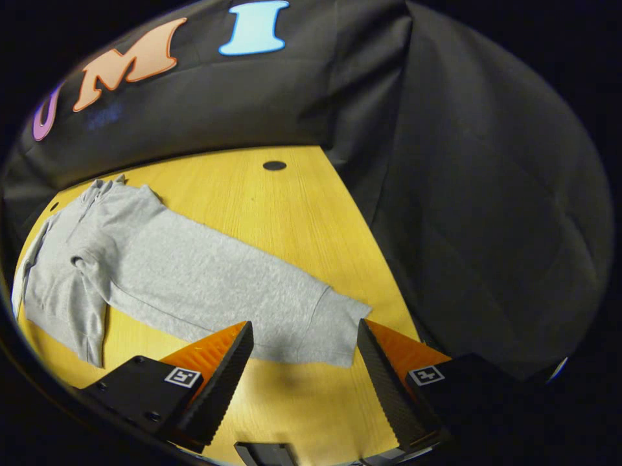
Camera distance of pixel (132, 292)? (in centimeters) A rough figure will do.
19 centimeters

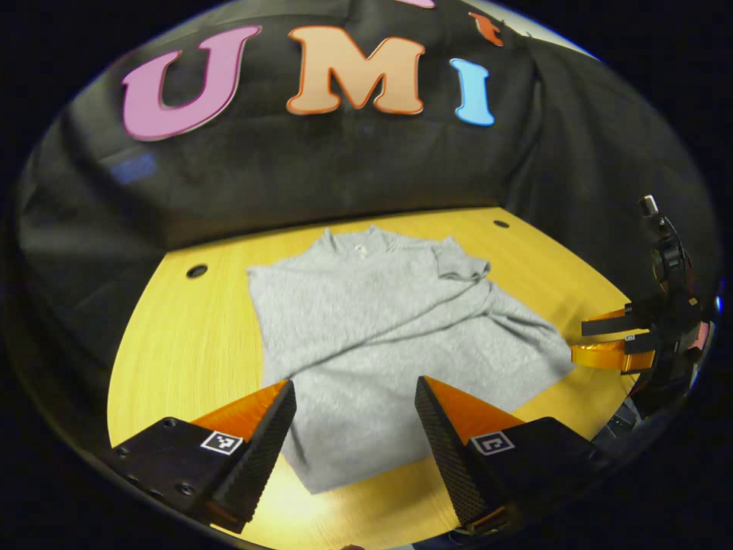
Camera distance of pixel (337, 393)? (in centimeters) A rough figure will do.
25 centimeters

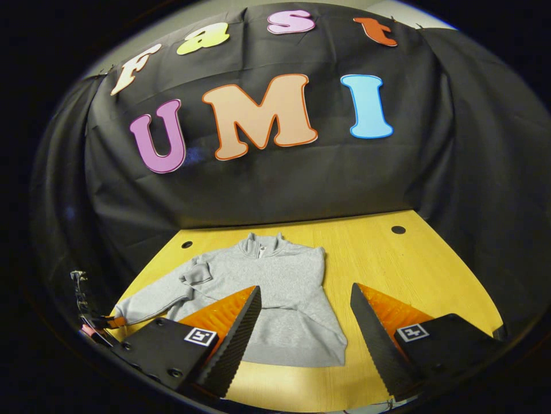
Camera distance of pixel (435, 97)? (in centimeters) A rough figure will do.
42 centimeters

